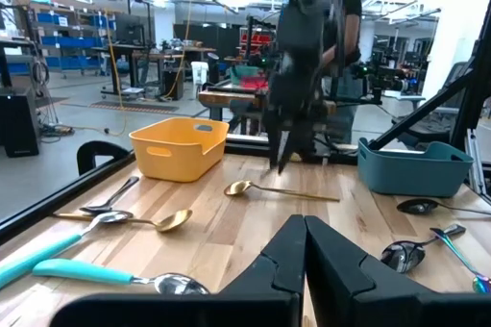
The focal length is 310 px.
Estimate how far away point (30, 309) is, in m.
0.29
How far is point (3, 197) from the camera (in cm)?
221.6
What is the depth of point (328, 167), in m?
0.72
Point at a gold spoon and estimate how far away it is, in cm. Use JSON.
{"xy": [238, 187], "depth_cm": 57.0}
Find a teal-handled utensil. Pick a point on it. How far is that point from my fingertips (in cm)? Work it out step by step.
Where the fingertips would meet: pixel (306, 230), depth ≈ 11.0 cm
Teal-handled utensil: pixel (172, 283), depth ≈ 32.9 cm
Forward = object depth − fingertip depth = 32.9 − 11.0 = 21.9 cm
Right of the fingertips ≈ -12.2 cm
Down from the fingertips ≈ 9.5 cm
Total distance = √(forward² + right² + down²) = √(21.9² + (-12.2)² + 9.5²) = 26.8 cm
